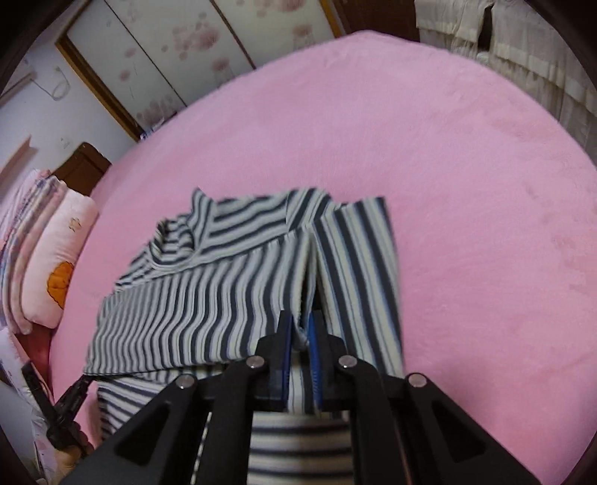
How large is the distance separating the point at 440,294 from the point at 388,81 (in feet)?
1.329

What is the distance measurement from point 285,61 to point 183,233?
0.991 m

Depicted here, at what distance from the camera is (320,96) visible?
37.0cm

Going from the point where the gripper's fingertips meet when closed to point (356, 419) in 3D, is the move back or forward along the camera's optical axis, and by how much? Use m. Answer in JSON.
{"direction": "back", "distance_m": 0.078}

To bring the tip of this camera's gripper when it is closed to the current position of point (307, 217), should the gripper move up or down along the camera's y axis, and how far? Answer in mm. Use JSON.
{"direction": "up", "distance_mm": 71}

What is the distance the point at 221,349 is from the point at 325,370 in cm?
12.9

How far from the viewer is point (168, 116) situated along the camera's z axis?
4.989 ft

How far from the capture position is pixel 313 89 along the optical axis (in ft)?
1.337

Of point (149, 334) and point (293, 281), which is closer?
point (293, 281)

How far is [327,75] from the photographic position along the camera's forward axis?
436 millimetres

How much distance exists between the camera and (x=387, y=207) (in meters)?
0.189

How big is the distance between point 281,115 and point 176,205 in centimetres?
26.3

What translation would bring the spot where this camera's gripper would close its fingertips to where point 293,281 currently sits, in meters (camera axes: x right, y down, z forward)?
(-0.006, -0.017, 0.048)

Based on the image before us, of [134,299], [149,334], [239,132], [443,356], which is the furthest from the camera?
[239,132]

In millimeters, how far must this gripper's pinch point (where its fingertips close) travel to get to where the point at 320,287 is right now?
45

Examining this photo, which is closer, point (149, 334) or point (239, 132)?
point (149, 334)

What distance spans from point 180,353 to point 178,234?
0.167 metres

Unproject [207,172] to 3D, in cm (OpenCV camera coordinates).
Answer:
(-16.8, -15.2, 37.0)

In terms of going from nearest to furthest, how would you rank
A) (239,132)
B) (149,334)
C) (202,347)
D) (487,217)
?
(487,217) < (202,347) < (149,334) < (239,132)

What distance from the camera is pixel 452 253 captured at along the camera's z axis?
147mm

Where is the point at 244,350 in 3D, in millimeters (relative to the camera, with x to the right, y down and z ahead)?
(-43, 74, 166)

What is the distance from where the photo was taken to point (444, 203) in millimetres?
167

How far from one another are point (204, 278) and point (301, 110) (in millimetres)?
340

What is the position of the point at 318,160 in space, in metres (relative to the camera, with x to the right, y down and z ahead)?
(0.022, -0.117, 0.258)

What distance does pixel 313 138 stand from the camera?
0.288 metres

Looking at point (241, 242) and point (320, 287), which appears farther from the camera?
point (241, 242)

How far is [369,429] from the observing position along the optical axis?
0.046 meters
